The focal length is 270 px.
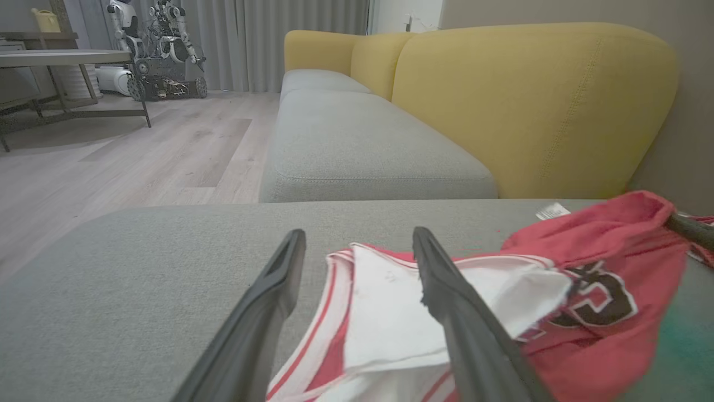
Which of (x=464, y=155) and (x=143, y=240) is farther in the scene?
(x=464, y=155)

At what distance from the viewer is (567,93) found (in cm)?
54.4

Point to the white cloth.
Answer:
(391,312)

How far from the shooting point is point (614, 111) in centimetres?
53.6

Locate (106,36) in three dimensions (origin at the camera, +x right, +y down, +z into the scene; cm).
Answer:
(-267.3, -189.1, 272.7)

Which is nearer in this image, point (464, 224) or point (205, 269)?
point (205, 269)

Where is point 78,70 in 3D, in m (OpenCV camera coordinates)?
(-2.287, -1.174, 2.097)

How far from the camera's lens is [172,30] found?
2.504m

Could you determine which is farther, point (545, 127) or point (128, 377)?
point (545, 127)

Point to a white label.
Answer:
(550,211)

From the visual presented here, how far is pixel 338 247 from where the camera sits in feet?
0.977

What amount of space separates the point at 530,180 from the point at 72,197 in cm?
156.4

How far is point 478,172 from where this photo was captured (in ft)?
2.165

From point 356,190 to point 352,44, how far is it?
7.917 ft

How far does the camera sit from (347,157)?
610 mm

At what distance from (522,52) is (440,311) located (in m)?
0.805

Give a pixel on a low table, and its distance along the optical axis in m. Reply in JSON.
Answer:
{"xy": [62, 59], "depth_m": 1.244}

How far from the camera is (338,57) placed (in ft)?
8.261

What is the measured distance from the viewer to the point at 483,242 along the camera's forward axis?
0.321m

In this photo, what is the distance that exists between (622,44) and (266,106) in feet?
8.621
